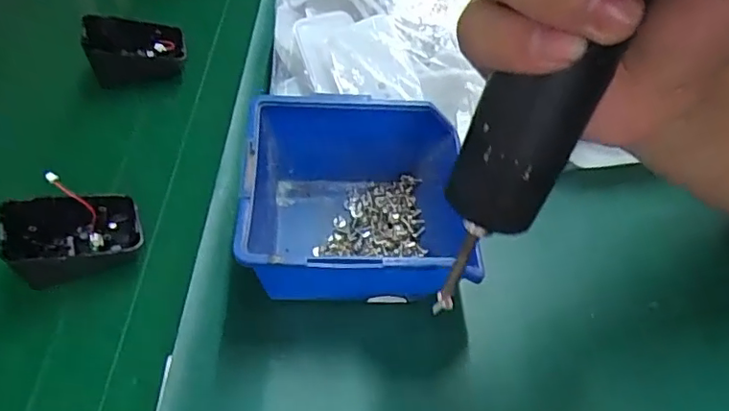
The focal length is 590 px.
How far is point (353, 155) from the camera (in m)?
0.29
